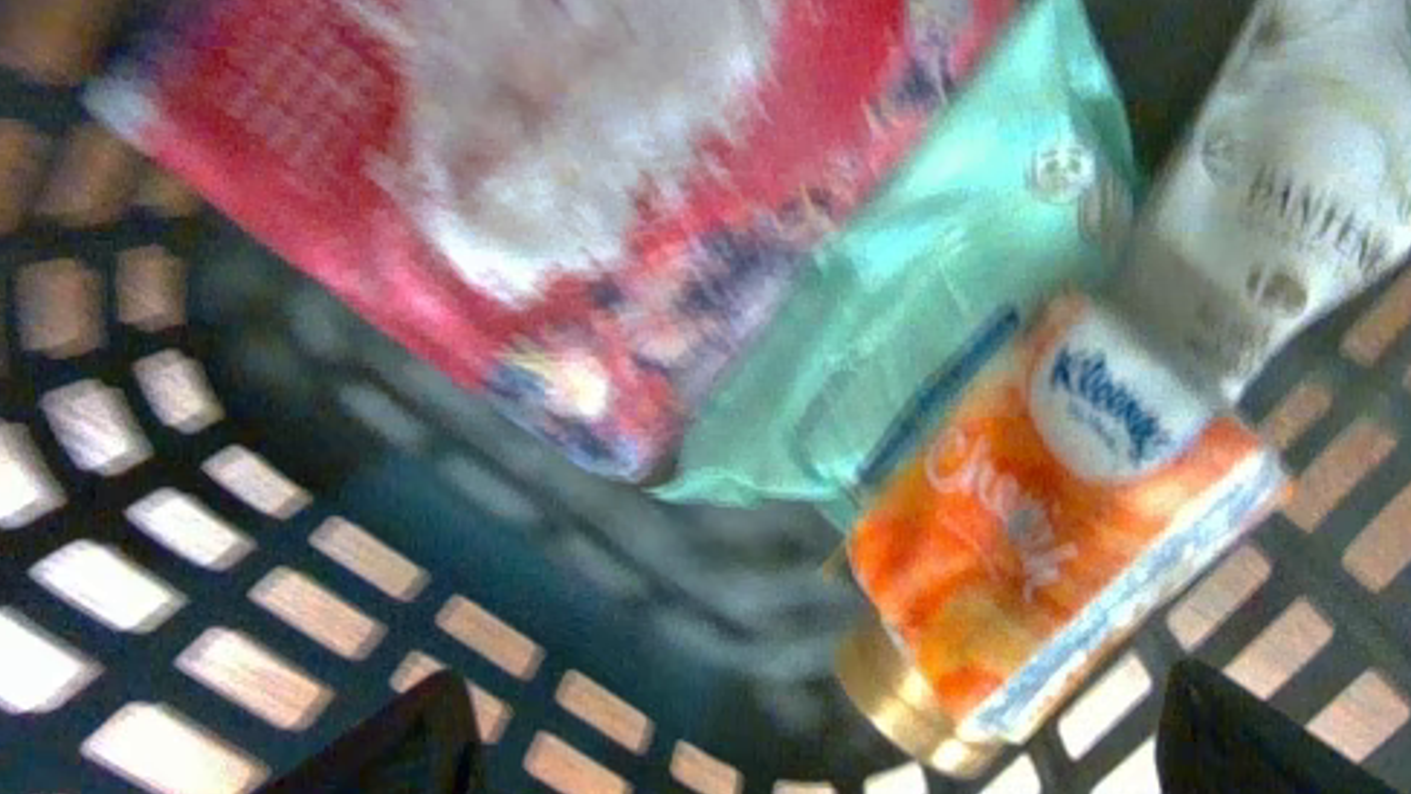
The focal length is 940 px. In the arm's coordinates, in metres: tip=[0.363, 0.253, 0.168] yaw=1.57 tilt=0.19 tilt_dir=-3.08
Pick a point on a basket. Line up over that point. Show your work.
Basket: pixel (233, 528)
Going straight down, the gripper lands at: (828, 409)
Gap right in the image ~ -0.135 m
Gap up in the image ~ -0.032 m
Image right, in the arm's axes = (cos(yaw), sin(yaw)) = (cos(1.57), sin(1.57)) = (0.001, 1.000)
Image up, in the arm's axes = (-sin(yaw), cos(yaw)) = (-1.000, 0.001)
Move = gap right * image right + gap up * image up = -0.135 * (0.001, 1.000) + (-0.032) * (-1.000, 0.001) = (0.032, -0.135) m
Target = tip + move = (0.363, 0.253) + (0.032, -0.135) = (0.395, 0.118) m
Distance to move = sqrt(0.032**2 + (-0.135)**2) = 0.139 m
Lined up before moving (within 0.02 m)? 0.139 >= 0.02, so no
